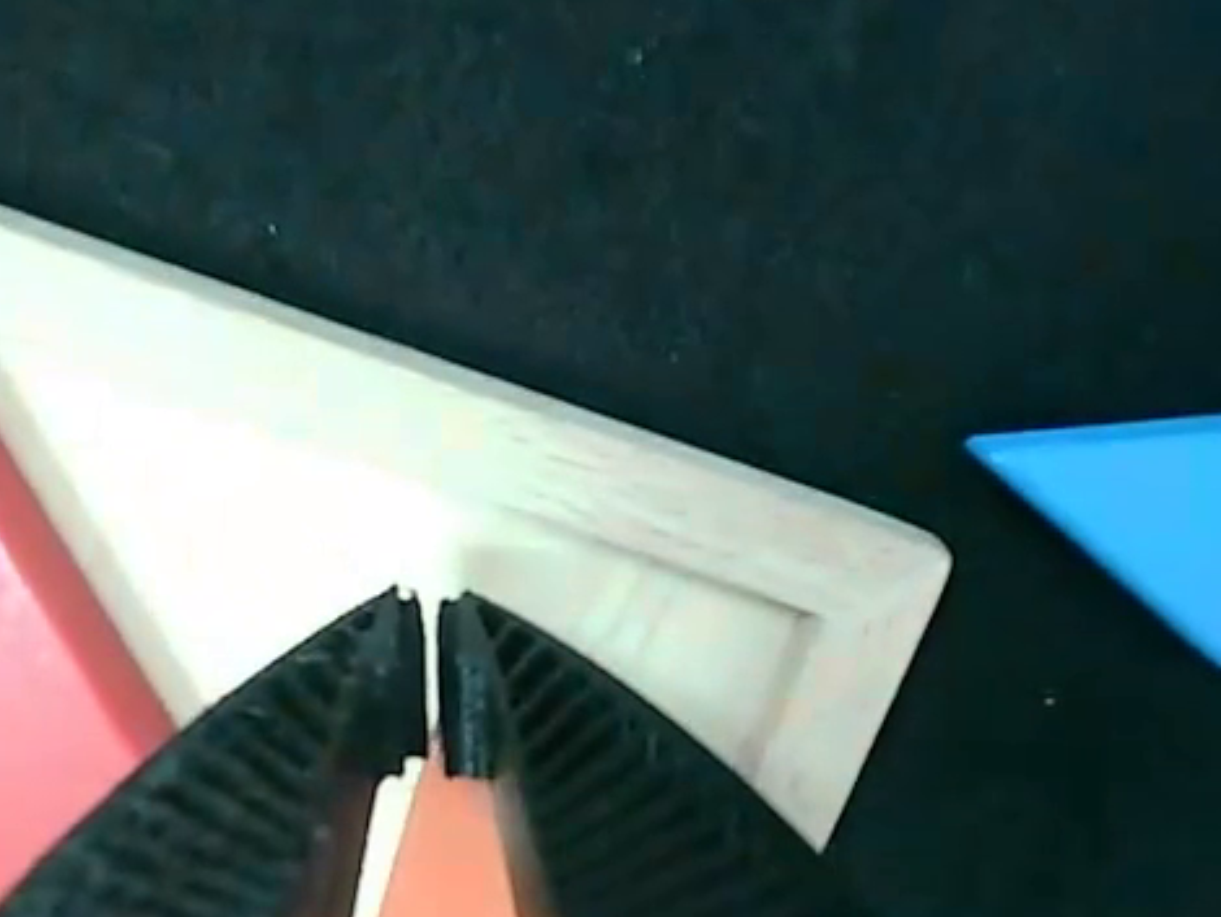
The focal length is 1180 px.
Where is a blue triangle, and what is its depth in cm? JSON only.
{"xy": [1188, 518], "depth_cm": 11.5}
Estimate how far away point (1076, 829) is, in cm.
13.2
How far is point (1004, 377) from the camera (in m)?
0.120
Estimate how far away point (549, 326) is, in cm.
12.2
